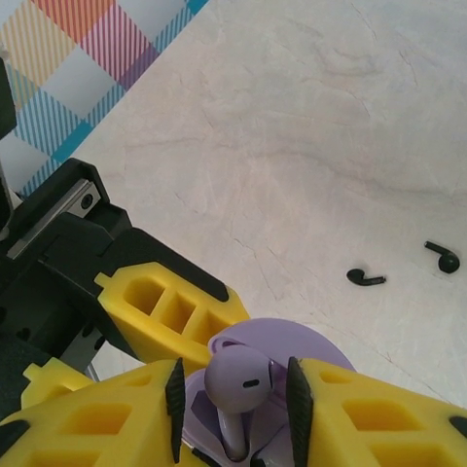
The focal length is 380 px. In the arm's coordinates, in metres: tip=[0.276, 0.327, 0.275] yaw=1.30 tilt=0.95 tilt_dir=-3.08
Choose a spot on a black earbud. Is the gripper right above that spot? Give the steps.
Black earbud: pixel (449, 260)
Where the gripper would land: (235, 378)
Error right in the image: about 0.079 m
Error up in the image: about 0.100 m
Image right, in the arm's axes = (cos(yaw), sin(yaw)) = (cos(1.30), sin(1.30)) = (0.267, 0.964)
Image up, in the arm's axes = (-sin(yaw), cos(yaw)) = (-0.964, 0.267)
Move = error right * image right + error up * image up = 0.079 * (0.267, 0.964) + 0.100 * (-0.964, 0.267) = (-0.075, 0.103) m
Target = tip + move = (0.276, 0.327) + (-0.075, 0.103) = (0.201, 0.430) m
Distance to move = sqrt((-0.075)^2 + 0.103^2) = 0.127 m
Lined up (within 0.02 m)? 0.127 >= 0.02, so no
